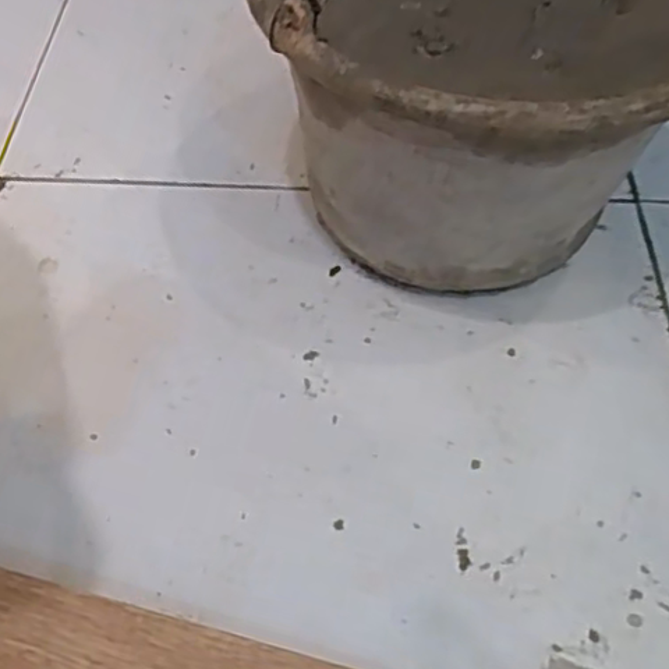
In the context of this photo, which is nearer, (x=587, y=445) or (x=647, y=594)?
(x=647, y=594)

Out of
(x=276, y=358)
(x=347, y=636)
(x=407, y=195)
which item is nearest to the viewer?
(x=347, y=636)

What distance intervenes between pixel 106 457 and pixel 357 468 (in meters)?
0.152

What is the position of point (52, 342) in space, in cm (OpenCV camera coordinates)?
(-19.3, 0.5, 53.6)

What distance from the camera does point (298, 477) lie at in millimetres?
487

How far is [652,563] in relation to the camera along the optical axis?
0.471m

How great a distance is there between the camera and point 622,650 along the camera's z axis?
0.442m

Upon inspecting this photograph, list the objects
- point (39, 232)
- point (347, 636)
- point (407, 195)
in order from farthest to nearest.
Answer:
point (39, 232)
point (407, 195)
point (347, 636)

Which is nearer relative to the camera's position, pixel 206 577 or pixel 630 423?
pixel 206 577

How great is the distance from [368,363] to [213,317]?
0.109m

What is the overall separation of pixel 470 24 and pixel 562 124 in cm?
11.7

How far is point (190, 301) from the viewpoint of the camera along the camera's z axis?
0.559 m

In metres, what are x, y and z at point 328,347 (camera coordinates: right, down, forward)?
(-0.006, 0.008, 0.541)

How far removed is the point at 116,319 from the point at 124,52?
1.046 ft

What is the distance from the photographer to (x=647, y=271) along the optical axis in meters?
0.599

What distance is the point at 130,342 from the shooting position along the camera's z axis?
21.13 inches

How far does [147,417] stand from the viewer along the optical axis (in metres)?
0.505

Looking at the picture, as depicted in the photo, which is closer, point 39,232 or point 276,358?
point 276,358

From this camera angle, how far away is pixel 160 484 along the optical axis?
18.87 inches

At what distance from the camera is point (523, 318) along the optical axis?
563 mm

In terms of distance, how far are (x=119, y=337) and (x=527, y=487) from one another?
0.273 meters

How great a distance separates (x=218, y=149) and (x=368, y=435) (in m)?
0.280

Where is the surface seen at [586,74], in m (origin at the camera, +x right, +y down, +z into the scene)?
(0.131, -0.138, 0.450)
